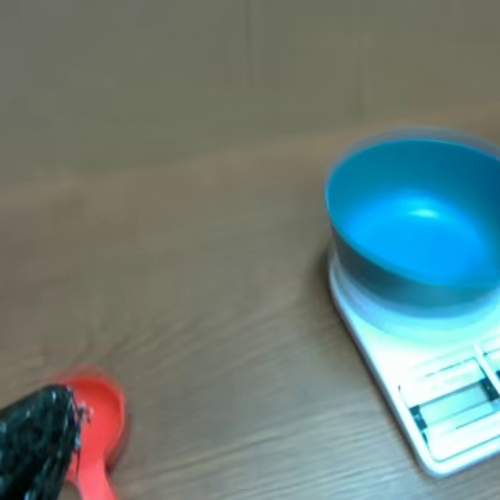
[request] distance left right from fingers to the blue bowl at pixel <442, 217>? A rough figure will do.
[reply] right: 13 cm
[request] How far apart sideways are the gripper tips and the scoop at pixel <96, 389>, and in what direction? A rough figure will do.
[reply] left: 14 cm
[request] In the left-right direction, how far is the white scale at pixel <445, 354> from the fingers? A rough figure will do.
[reply] right: 11 cm
[request] Is the gripper going to be short of the white scale at pixel <445, 354> even after moving 32 cm in the direction it points?
[reply] no
[request] How far forward of the tool tip is the blue bowl at pixel <442, 217>, along the tool axis? A rough figure will do.
[reply] 31 cm
